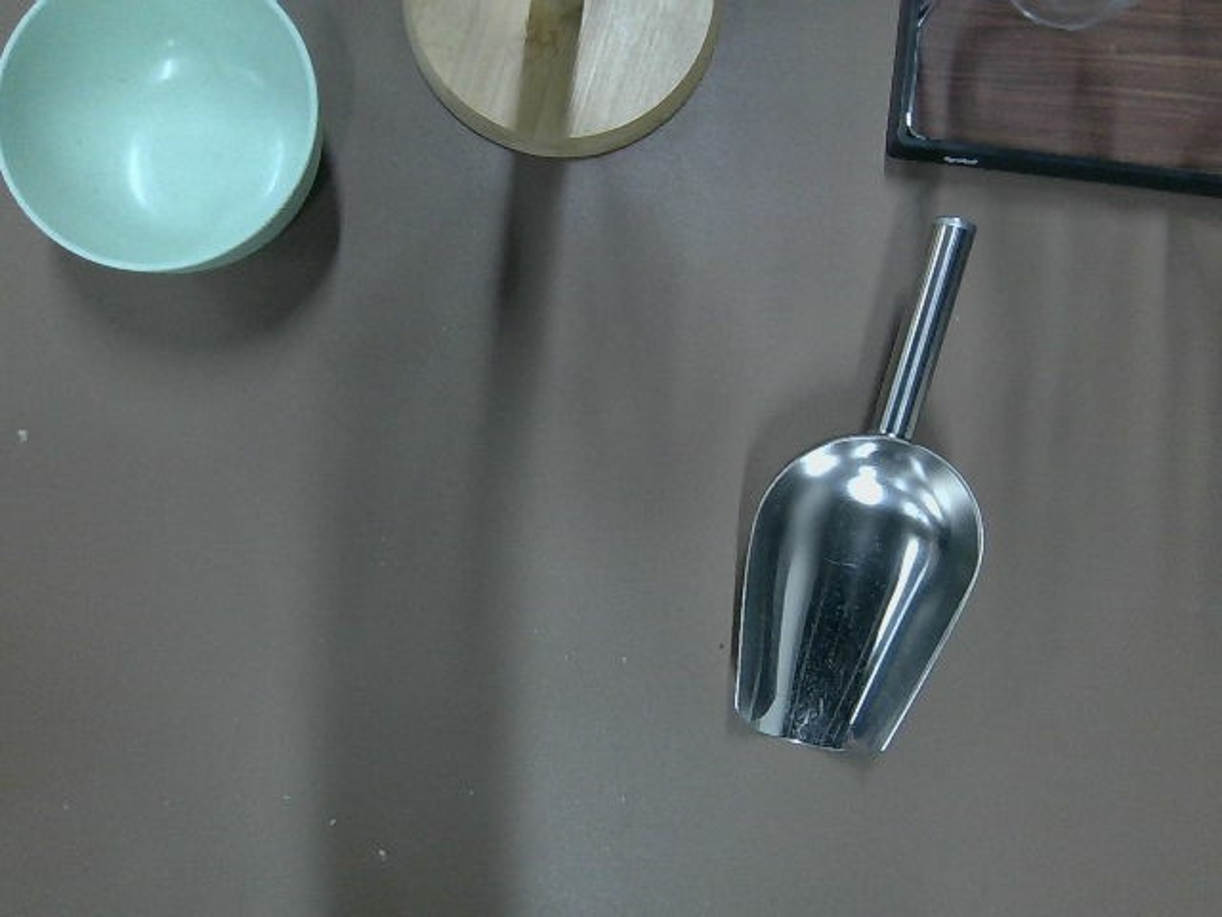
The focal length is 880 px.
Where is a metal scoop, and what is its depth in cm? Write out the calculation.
Pixel: (867, 533)
Edges: (813, 450), (982, 535)
Apparent size = √((982 − 813)² + (535 − 450)²) = 189 px
True size ≈ 8.0 cm
Depth = focal length × true size / apparent size = 880 × 8.0 / 189 = 37.2 cm
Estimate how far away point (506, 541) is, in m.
0.411
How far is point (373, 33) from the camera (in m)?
0.421
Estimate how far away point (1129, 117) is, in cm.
41.6
